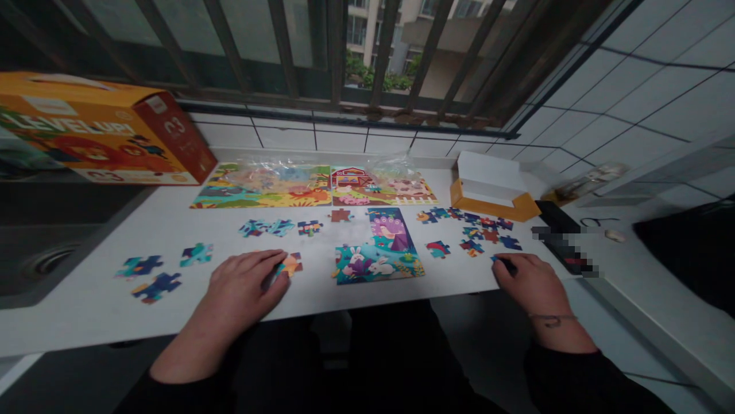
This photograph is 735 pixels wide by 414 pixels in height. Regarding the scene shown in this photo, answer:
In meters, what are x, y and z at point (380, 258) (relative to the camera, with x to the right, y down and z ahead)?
(0.016, 0.140, 0.380)

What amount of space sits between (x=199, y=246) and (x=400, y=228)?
1.327ft

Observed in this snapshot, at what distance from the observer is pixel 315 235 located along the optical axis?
0.40 metres

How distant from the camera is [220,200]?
431 mm

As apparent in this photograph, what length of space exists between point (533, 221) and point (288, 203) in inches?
27.09

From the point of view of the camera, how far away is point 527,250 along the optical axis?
18.00 inches

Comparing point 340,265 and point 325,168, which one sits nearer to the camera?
point 340,265

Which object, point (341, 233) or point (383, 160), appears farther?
point (383, 160)

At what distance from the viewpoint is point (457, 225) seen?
488 mm

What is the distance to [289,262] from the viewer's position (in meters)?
0.34

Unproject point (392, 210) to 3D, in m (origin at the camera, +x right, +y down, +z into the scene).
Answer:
(0.052, 0.010, 0.489)

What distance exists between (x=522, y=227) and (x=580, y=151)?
0.46m

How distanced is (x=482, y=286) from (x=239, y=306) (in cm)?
41.2

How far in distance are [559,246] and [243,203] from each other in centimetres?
79.1

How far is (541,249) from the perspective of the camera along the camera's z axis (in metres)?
0.46

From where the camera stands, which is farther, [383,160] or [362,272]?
[383,160]

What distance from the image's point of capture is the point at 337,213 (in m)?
0.46

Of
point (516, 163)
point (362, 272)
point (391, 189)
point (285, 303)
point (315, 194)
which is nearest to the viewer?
point (285, 303)

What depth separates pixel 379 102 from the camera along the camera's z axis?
0.48m

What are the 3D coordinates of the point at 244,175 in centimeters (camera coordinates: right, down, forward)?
(-33.5, -11.2, 47.8)

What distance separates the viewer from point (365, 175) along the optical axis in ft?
1.94

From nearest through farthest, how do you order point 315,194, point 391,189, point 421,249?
point 421,249, point 315,194, point 391,189

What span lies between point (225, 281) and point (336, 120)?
515mm
